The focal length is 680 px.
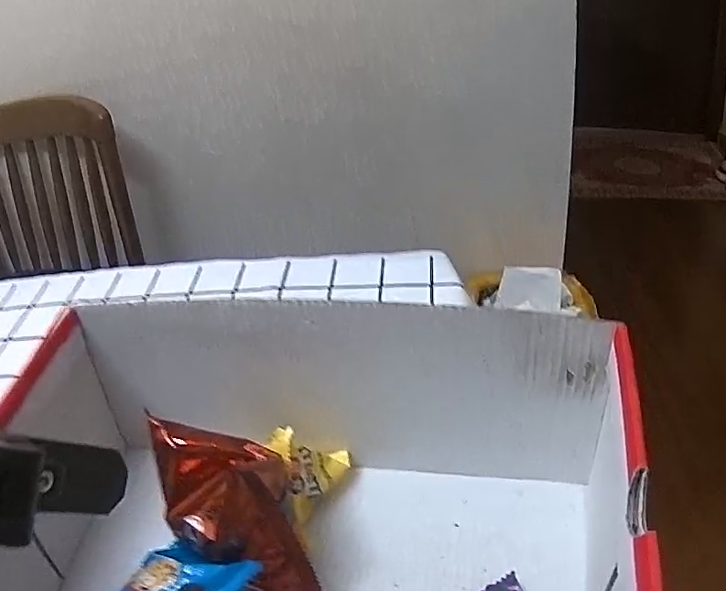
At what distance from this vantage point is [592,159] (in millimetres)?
2538

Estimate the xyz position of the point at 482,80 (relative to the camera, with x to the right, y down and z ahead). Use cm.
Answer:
(20.7, -38.4, 114.9)

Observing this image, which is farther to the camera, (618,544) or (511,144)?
(511,144)

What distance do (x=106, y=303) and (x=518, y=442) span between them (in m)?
0.225

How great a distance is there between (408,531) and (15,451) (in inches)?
10.03

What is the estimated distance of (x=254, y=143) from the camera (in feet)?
3.998

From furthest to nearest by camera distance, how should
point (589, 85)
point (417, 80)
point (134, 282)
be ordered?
point (589, 85)
point (417, 80)
point (134, 282)

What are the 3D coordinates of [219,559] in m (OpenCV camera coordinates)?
(-0.062, 0.111, 0.272)

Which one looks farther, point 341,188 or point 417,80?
point 341,188

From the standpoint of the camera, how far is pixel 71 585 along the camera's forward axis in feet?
1.025

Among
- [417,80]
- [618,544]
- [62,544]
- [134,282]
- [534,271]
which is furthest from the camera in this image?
[534,271]

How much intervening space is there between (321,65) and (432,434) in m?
0.930

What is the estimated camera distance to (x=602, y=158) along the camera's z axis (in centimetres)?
256.2

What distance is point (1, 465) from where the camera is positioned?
4.22 inches

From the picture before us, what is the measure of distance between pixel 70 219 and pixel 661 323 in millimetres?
1442

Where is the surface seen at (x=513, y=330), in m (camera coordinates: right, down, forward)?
(0.068, 0.015, 0.305)

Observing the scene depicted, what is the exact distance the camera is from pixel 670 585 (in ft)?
3.462

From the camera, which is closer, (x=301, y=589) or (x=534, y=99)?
(x=301, y=589)

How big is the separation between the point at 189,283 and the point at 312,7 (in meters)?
0.715

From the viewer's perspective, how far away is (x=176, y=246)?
1333 millimetres

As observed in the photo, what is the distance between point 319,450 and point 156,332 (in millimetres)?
110

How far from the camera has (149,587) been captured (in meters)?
0.258

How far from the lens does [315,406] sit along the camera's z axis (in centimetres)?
35.2
